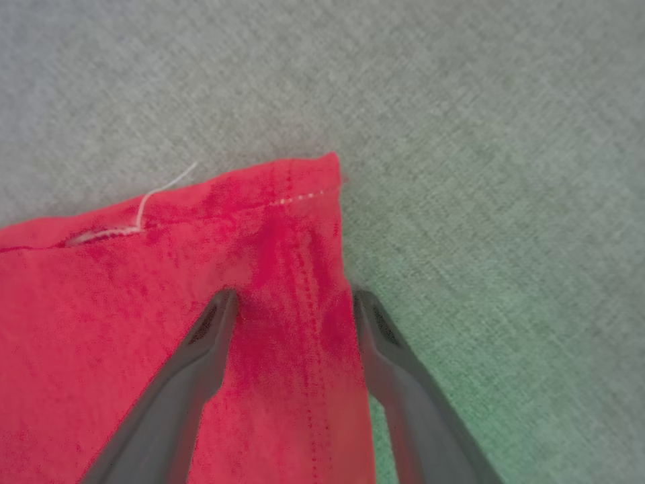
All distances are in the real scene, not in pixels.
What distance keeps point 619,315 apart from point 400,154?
3.11 inches

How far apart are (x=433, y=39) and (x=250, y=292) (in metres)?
0.095

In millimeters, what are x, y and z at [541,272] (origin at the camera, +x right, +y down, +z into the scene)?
(63, 9, 102)

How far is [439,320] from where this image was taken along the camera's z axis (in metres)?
0.105

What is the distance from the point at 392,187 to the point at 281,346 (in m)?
0.060

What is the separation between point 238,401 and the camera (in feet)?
0.350

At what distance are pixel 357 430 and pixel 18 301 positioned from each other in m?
0.122

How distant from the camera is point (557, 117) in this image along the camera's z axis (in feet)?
0.327

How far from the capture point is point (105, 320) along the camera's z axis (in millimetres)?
105

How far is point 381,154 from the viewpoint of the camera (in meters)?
0.103

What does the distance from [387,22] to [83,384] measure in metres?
0.151

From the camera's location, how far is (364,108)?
0.336 ft

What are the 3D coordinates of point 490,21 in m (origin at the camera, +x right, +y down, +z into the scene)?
(0.049, -0.064, 0.100)

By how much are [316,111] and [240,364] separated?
8.3cm

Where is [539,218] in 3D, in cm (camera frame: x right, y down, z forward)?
(6.2, -0.7, 10.1)

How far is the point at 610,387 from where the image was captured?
104 mm

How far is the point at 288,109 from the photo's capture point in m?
0.101

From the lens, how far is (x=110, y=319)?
0.106 meters
